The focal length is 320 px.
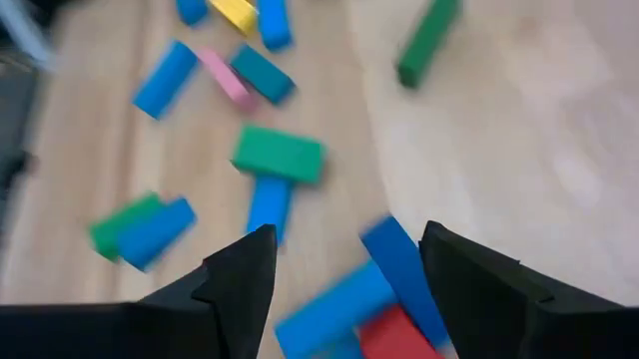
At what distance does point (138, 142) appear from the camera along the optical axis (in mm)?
322

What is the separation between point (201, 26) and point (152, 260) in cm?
24.8

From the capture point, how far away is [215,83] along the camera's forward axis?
30.9 centimetres

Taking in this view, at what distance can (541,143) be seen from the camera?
18.9 cm

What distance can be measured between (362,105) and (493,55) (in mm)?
94

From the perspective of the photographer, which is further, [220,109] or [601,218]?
[220,109]

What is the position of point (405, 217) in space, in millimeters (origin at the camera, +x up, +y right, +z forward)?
(-23, 54, 203)

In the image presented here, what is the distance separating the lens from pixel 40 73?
0.45 metres

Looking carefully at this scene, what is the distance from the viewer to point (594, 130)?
182 millimetres

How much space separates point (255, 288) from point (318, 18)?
0.27m

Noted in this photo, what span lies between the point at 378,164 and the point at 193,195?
157 millimetres

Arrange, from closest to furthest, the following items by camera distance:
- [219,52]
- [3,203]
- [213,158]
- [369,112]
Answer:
[369,112]
[213,158]
[219,52]
[3,203]

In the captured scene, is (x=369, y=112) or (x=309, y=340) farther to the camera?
(x=369, y=112)

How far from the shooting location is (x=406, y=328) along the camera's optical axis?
16.3 centimetres

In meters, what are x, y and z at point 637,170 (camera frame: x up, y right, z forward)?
(0.006, 0.167, 0.169)

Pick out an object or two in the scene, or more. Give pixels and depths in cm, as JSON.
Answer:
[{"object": "red block", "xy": [394, 334], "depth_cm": 16.3}]

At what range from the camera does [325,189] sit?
23.0 centimetres

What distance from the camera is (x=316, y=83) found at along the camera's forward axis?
265 millimetres
